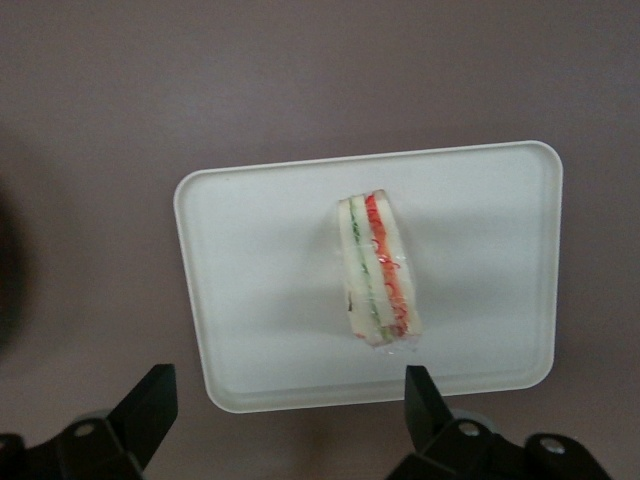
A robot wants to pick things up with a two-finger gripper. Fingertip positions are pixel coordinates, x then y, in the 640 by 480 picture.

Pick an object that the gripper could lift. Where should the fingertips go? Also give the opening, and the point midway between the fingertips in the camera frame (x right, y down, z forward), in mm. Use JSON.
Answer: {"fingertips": [[334, 308], [428, 290]], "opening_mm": 84, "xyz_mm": [52, 48, 341]}

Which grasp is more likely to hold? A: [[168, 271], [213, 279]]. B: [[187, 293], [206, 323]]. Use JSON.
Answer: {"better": "A", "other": "slips"}

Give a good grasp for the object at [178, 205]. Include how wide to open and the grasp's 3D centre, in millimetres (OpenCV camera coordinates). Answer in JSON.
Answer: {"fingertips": [[178, 280], [207, 285]], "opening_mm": 31, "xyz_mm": [-135, 39, 402]}

